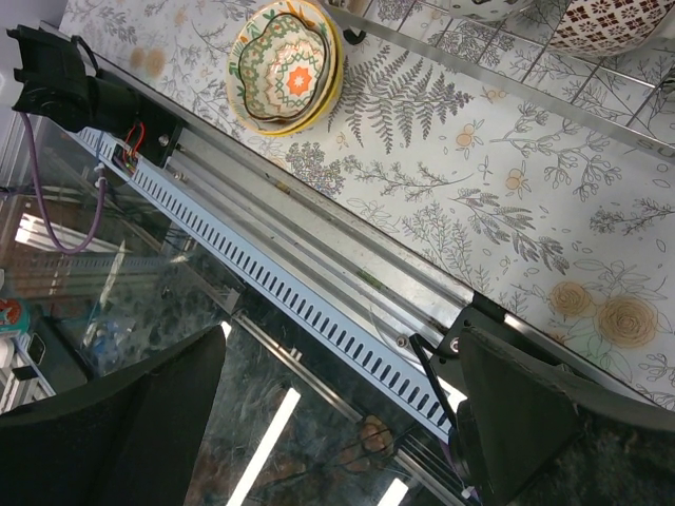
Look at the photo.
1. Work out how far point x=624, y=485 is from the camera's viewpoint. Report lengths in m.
0.062
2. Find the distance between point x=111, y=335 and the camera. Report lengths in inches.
23.5
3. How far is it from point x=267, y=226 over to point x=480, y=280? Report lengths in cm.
23.7
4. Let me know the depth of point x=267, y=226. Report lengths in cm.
46.6
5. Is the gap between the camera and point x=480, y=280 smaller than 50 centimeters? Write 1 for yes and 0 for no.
1
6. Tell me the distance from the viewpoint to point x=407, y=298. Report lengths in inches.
15.4
